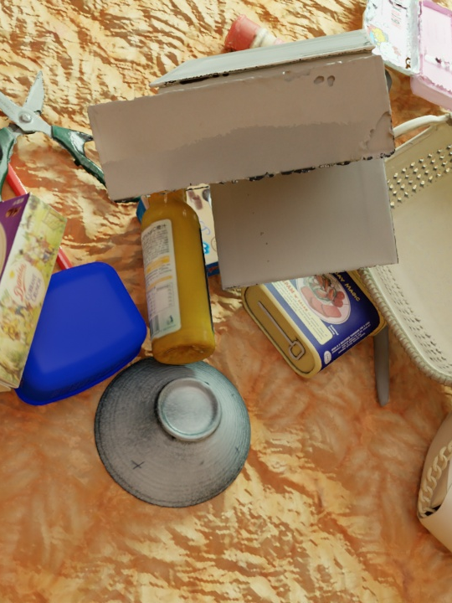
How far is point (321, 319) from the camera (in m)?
0.71
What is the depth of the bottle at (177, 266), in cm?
67.2
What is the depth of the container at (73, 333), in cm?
63.3
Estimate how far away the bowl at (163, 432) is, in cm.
64.4
